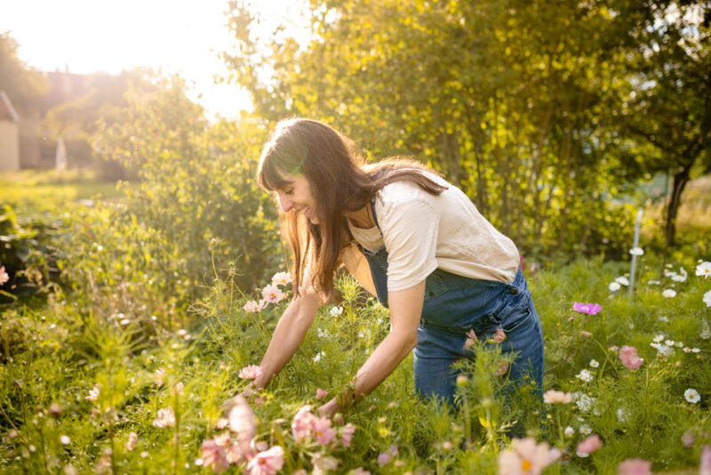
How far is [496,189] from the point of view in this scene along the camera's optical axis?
5164 millimetres

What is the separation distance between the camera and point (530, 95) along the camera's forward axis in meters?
4.94

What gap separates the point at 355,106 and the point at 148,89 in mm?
1726

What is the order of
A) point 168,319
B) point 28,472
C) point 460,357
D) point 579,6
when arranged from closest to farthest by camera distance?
point 28,472 → point 460,357 → point 168,319 → point 579,6

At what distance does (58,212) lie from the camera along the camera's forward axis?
5301 millimetres

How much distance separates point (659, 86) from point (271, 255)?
4305mm

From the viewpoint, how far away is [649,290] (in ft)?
9.42

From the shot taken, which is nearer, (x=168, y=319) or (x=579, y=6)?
(x=168, y=319)

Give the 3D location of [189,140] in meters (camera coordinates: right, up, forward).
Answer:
(-1.30, 0.75, 3.98)

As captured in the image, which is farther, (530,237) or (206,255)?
(530,237)

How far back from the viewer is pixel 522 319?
6.05 feet

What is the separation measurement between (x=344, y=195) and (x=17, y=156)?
10404mm

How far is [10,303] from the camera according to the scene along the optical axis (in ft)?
12.1

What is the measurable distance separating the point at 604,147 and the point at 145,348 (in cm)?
485

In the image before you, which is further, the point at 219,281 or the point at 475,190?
the point at 475,190

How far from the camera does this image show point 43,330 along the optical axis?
1.85m

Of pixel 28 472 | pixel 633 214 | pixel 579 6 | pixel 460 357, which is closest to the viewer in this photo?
pixel 28 472

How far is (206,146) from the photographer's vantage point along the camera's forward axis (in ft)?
13.3

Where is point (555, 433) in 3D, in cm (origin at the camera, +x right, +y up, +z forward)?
(63, -62, 161)

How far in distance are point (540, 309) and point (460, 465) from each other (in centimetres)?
157

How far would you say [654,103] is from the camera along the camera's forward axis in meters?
5.18

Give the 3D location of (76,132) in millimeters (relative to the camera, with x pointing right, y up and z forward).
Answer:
(-12858, 4819, 23469)

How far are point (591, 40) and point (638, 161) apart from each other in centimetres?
174
